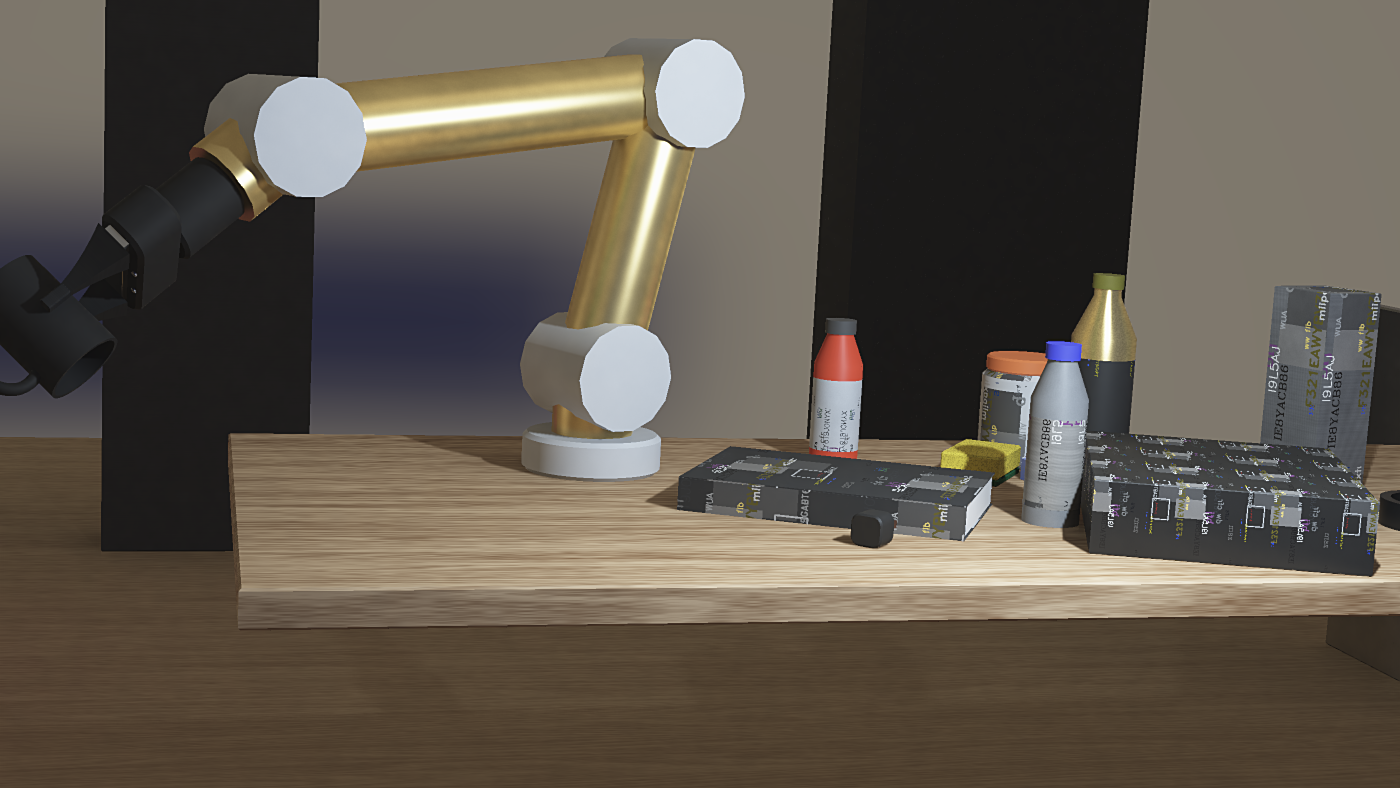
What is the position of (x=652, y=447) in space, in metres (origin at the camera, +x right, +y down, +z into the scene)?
(-0.043, 0.049, 1.855)

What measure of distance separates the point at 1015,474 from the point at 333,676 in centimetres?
204.0

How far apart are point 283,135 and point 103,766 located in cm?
183.3

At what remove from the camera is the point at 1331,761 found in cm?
351.4

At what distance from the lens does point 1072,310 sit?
4.836 metres

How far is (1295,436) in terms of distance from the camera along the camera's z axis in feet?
6.344

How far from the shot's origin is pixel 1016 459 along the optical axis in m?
1.964

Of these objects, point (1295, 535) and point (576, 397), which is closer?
point (1295, 535)

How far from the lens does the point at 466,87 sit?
68.32 inches

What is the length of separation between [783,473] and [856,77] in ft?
9.944

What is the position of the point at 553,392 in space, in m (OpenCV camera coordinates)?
(-0.133, -0.001, 1.849)

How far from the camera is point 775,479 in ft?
5.672

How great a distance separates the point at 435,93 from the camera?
67.68 inches

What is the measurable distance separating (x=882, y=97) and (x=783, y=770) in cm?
187.2

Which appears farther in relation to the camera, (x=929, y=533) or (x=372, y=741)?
(x=372, y=741)

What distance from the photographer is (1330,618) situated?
14.053 feet

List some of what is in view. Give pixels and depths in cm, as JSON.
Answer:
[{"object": "plug", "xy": [872, 528], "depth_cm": 161.3}, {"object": "sponge", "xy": [984, 458], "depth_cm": 190.4}]

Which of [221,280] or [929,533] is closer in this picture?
[929,533]
